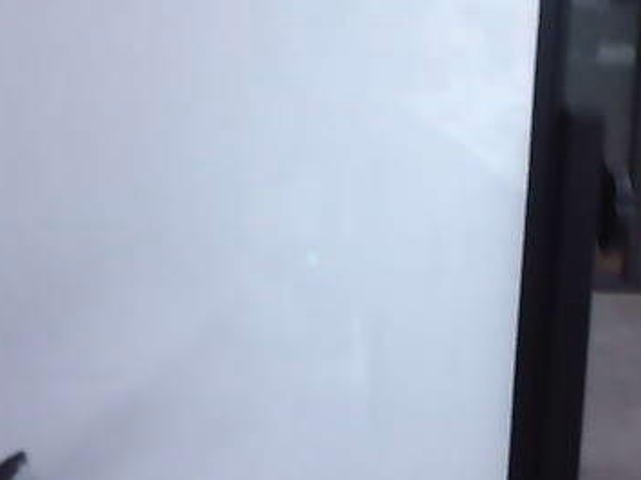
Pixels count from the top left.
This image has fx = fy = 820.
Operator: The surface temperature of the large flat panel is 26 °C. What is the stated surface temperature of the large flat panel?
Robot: 26 °C
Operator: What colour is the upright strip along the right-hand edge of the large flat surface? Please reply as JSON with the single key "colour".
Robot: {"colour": "black"}
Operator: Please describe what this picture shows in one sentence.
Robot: The picture shows a large, smooth, whitish surface bordered on the right by a black upright strip, with a blurred background beyond it and a small dark tip in the lower-left corner.
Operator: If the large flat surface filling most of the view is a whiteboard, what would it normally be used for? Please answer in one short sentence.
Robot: It would normally be used for writing and drawing with erasable markers.
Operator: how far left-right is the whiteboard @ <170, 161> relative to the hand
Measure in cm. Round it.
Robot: 13 cm left.
